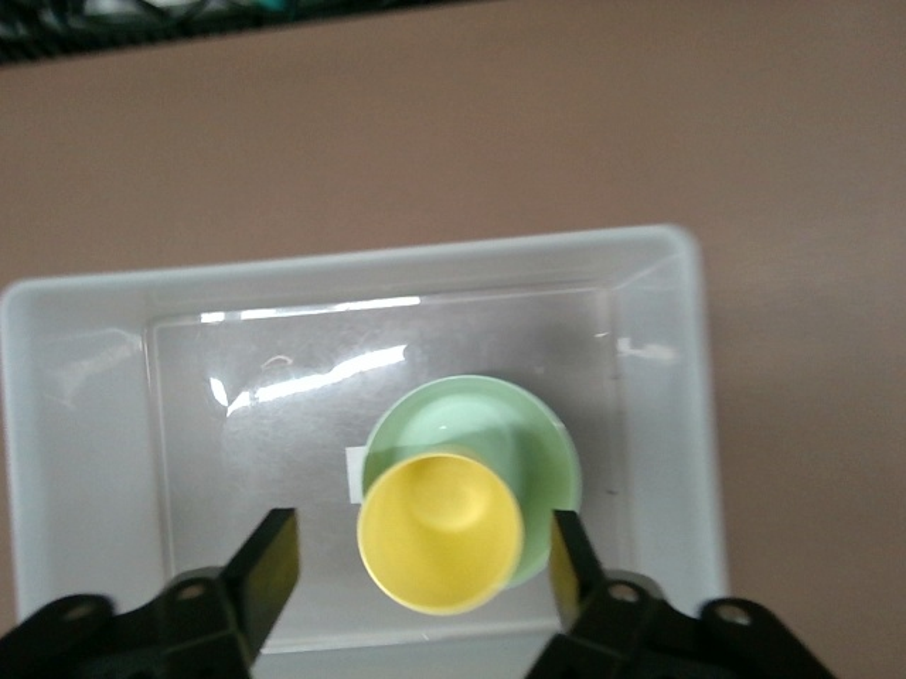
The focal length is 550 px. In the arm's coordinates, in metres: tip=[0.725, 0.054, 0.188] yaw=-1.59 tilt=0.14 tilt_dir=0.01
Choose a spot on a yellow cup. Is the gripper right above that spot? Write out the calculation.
Yellow cup: pixel (439, 531)
Going straight down, the gripper lands at: (440, 472)
Gap right in the image ≈ -0.001 m
Gap up in the image ≈ -0.032 m
Image right, in the arm's axes = (cos(yaw), sin(yaw)) = (cos(-1.59), sin(-1.59)) = (-0.019, -1.000)
Image up, in the arm's axes = (-sin(yaw), cos(yaw)) = (1.000, -0.019)
Move = gap right * image right + gap up * image up = -0.001 * (-0.019, -1.000) + (-0.032) * (1.000, -0.019) = (-0.032, 0.002) m
Target = tip + move = (0.725, 0.054) + (-0.032, 0.002) = (0.693, 0.056) m
Distance to move = sqrt((-0.032)^2 + 0.002^2) = 0.032 m
Lined up (within 0.02 m)? 0.032 >= 0.02, so no
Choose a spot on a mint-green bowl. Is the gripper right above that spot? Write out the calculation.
Mint-green bowl: pixel (545, 446)
Going straight down, the gripper lands at: (440, 472)
Gap right in the image ≈ 0.062 m
Gap up in the image ≈ 0.010 m
Image right, in the arm's axes = (cos(yaw), sin(yaw)) = (cos(-1.59), sin(-1.59)) = (-0.019, -1.000)
Image up, in the arm's axes = (-sin(yaw), cos(yaw)) = (1.000, -0.019)
Move = gap right * image right + gap up * image up = 0.062 * (-0.019, -1.000) + 0.010 * (1.000, -0.019) = (0.009, -0.062) m
Target = tip + move = (0.725, 0.054) + (0.009, -0.062) = (0.734, -0.008) m
Distance to move = sqrt(0.009^2 + (-0.062)^2) = 0.063 m
Lined up (within 0.02 m)? 0.063 >= 0.02, so no
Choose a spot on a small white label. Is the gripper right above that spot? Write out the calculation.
Small white label: pixel (354, 471)
Going straight down, the gripper lands at: (440, 472)
Gap right in the image ≈ -0.056 m
Gap up in the image ≈ -0.006 m
Image right, in the arm's axes = (cos(yaw), sin(yaw)) = (cos(-1.59), sin(-1.59)) = (-0.019, -1.000)
Image up, in the arm's axes = (-sin(yaw), cos(yaw)) = (1.000, -0.019)
Move = gap right * image right + gap up * image up = -0.056 * (-0.019, -1.000) + (-0.006) * (1.000, -0.019) = (-0.005, 0.056) m
Target = tip + move = (0.725, 0.054) + (-0.005, 0.056) = (0.720, 0.110) m
Distance to move = sqrt((-0.005)^2 + 0.056^2) = 0.056 m
Lined up (within 0.02 m)? 0.056 >= 0.02, so no
